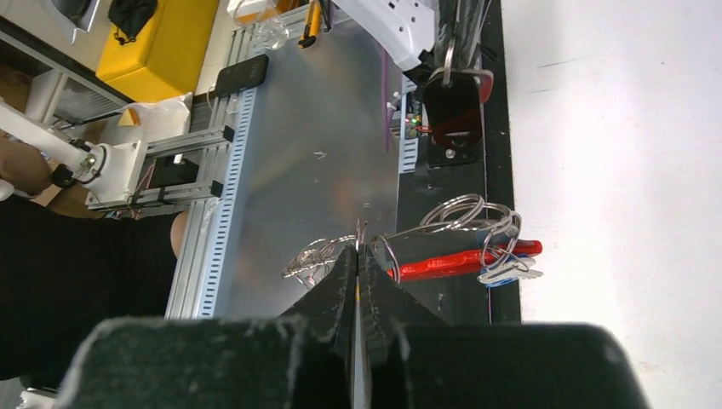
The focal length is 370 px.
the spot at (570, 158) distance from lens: 47 centimeters
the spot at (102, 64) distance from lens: 218 centimeters
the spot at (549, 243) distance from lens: 45 centimeters
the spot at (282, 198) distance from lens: 66 centimeters
